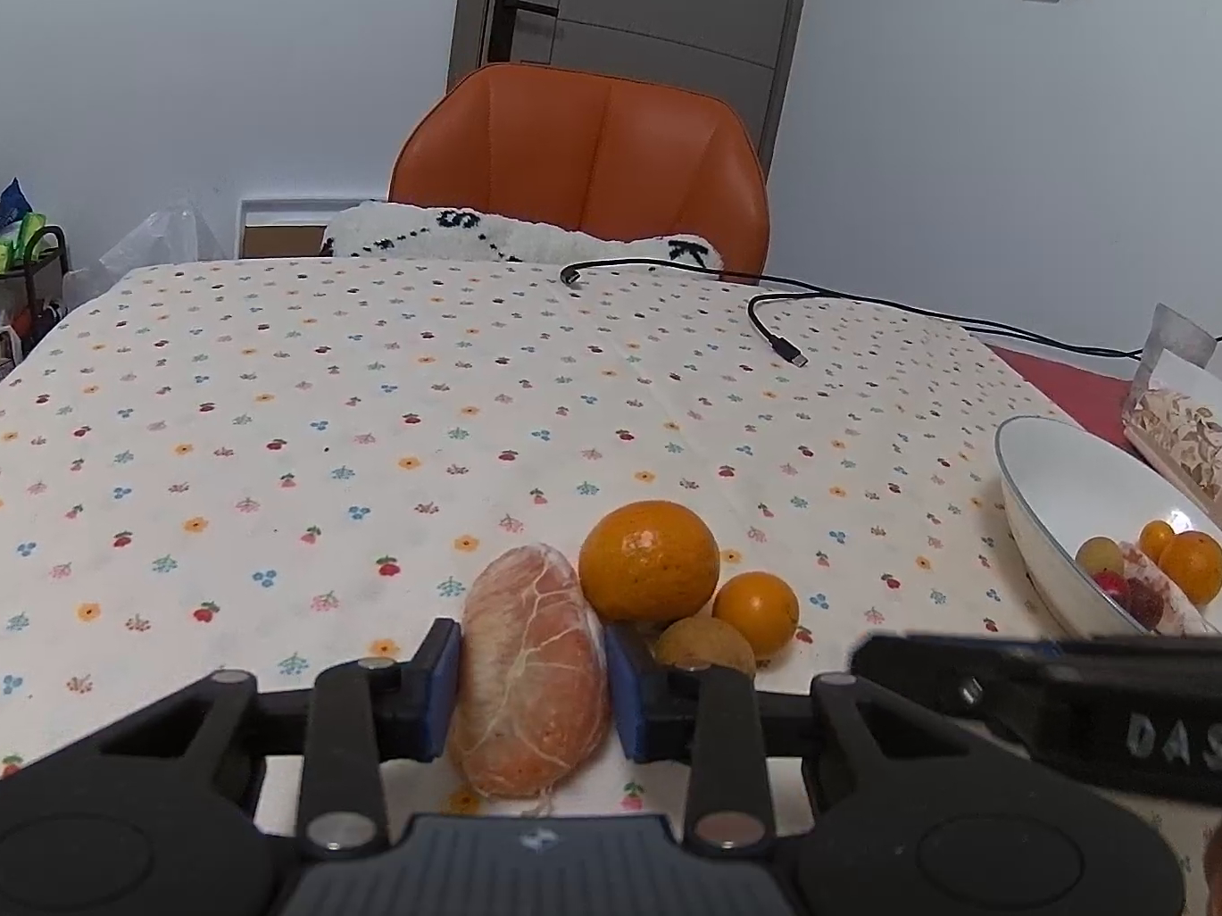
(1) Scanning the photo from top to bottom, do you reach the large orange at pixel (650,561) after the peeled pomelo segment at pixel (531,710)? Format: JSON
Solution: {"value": "no"}
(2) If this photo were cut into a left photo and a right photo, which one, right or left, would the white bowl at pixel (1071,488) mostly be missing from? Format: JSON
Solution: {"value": "left"}
